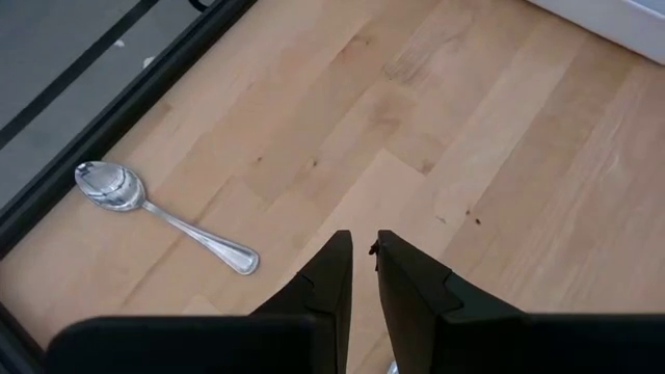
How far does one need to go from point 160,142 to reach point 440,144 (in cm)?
26.2

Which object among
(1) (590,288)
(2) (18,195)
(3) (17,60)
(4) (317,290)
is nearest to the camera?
(4) (317,290)

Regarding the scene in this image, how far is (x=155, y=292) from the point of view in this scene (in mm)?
282

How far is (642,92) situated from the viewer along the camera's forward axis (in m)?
0.307

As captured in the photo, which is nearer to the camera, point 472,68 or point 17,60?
point 472,68

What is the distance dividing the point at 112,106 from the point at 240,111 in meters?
0.117

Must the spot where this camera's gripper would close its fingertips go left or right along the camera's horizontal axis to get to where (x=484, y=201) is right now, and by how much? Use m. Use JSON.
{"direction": "right", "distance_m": 0.118}

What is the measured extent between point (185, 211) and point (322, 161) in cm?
13.1

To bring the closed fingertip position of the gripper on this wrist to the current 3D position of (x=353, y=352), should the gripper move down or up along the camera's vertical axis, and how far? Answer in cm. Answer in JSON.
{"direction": "down", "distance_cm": 10.7}

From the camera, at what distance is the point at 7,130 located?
4.391ft

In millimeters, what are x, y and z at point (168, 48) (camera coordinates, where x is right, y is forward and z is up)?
(-162, 326, 139)

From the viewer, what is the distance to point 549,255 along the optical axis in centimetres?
27.2

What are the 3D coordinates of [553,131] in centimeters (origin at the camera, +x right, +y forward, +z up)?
(19.7, 30.1, 5.3)

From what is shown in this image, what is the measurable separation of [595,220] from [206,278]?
1.083 feet

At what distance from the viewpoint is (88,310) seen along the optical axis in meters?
0.282

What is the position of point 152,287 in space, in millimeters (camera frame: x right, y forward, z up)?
(-155, 284, -82)

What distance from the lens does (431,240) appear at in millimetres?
281

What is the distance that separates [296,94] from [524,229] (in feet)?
0.776

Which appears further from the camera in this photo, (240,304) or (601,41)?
(601,41)

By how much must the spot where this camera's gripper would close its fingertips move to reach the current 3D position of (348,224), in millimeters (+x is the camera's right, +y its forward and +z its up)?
(1, 179, -11)

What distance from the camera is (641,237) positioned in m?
0.272

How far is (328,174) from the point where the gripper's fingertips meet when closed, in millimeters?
196

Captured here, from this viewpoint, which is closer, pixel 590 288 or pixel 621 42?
pixel 590 288

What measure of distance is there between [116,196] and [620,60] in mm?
479

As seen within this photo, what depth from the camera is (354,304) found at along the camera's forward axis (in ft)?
0.886

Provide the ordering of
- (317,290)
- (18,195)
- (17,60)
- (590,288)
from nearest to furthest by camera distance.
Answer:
(317,290)
(590,288)
(18,195)
(17,60)

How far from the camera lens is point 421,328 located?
67 millimetres
